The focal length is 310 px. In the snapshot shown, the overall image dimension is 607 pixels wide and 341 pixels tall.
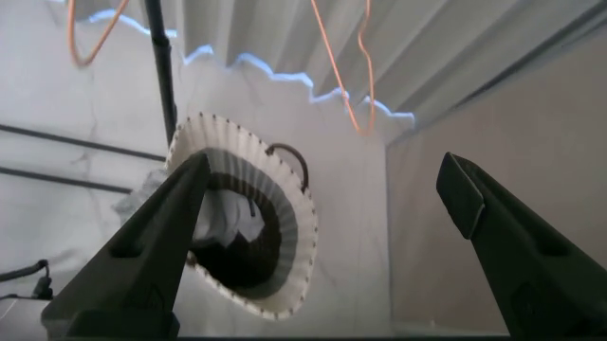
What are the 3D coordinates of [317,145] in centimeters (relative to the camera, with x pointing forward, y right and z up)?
(138.2, 7.2, 11.6)

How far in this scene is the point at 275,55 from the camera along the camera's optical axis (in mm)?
1323

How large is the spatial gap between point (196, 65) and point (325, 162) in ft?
2.301

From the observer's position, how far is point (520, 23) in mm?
1001

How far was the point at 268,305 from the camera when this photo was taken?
0.743m

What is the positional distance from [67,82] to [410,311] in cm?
153.5

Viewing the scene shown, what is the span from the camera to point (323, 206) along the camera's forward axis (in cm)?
128.8

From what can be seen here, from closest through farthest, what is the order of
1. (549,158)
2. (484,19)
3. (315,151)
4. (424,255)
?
(549,158) → (484,19) → (424,255) → (315,151)

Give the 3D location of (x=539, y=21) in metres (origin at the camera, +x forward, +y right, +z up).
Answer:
(0.997, 0.784, 0.494)

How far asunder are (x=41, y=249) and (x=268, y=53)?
108.4 cm

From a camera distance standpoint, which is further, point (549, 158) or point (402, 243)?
point (402, 243)

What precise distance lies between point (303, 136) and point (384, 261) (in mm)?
639

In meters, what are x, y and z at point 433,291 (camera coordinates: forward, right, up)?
(1.064, 0.463, -0.419)

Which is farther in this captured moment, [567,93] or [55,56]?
[55,56]

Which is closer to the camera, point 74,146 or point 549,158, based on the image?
point 549,158

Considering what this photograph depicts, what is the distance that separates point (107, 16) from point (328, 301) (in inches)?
57.53

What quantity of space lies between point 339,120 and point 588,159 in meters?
0.914

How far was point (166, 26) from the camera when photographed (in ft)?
4.207

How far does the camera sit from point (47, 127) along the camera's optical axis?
1.067m

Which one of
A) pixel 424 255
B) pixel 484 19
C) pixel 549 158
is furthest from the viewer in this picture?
pixel 424 255

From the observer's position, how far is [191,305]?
3.359 feet

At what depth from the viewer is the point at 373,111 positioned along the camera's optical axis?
1468mm

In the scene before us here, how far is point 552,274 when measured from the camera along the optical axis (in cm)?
10.8
